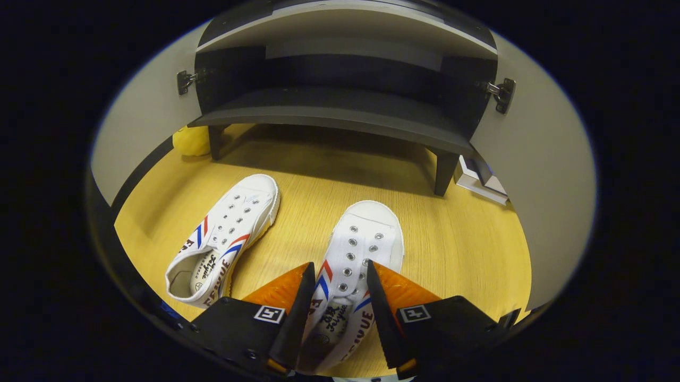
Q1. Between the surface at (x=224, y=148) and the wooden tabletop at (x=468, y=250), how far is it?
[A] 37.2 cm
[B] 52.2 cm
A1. B

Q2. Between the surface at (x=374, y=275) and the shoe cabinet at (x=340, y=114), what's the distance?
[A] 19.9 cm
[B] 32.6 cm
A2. A

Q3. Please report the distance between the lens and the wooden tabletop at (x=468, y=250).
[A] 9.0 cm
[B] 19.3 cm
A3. B

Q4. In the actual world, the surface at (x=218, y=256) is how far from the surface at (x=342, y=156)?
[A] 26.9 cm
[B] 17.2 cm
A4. A

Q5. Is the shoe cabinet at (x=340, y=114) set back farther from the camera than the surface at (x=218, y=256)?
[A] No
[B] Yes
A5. B

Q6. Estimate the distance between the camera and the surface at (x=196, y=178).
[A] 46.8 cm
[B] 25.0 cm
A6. B

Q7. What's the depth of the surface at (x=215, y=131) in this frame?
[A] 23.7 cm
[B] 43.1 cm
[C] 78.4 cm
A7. A

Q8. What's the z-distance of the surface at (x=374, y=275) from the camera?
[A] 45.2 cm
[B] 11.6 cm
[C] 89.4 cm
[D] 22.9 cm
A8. B

